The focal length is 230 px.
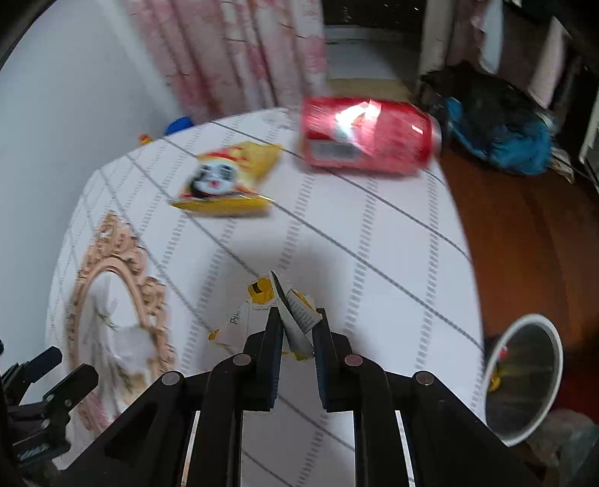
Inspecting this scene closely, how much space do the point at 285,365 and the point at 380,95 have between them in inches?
47.56

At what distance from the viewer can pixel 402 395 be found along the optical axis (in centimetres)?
6.0

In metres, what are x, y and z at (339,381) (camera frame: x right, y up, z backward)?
(0.014, -0.046, -0.068)

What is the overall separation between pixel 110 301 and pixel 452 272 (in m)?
0.321

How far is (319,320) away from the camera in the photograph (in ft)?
0.338

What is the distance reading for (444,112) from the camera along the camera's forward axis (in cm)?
62.7

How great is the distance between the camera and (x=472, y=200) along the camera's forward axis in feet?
2.095

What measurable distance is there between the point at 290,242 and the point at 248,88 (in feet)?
2.500

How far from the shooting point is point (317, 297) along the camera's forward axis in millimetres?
160

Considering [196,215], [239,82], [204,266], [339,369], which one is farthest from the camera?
[239,82]

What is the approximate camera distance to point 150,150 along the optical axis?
28.1 centimetres

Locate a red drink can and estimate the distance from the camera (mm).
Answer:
[367,136], 154 mm

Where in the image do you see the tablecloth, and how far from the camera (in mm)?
[375,263], 164 mm

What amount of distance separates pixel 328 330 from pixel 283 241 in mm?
98

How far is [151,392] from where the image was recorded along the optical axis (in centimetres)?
5.2

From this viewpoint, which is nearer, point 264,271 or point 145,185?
point 264,271

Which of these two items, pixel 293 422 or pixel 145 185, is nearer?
pixel 293 422

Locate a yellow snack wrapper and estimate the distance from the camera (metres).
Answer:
[227, 179], 0.160 metres

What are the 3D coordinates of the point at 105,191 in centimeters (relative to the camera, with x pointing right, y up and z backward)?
(-30.4, 8.7, -26.8)

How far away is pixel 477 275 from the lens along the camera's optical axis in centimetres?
53.6

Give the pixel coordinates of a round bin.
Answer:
[522, 380]
